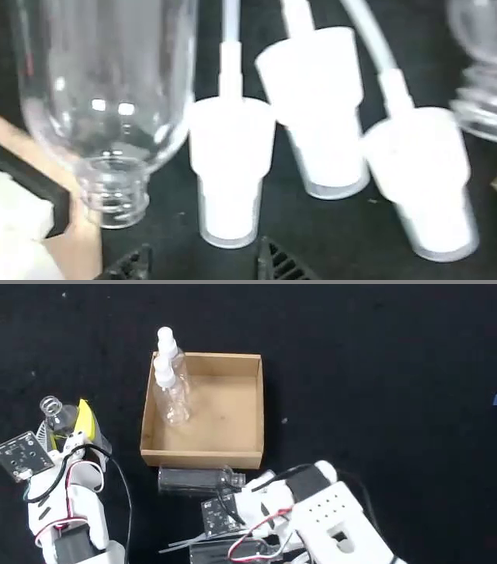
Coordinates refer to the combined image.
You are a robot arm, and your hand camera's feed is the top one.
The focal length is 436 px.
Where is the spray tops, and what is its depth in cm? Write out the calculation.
Position in the image: (230, 169)
Opposite edges: (192, 107), (274, 117)
Apparent size = √((274 - 192)² + (117 - 107)²) = 83 px
True size ≈ 2.4 cm
Depth = focal length · true size / apparent size = 436 · 2.4 / 83 = 12.6 cm
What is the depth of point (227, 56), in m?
0.123
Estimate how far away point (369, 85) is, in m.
0.126
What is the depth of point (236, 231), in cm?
14.8
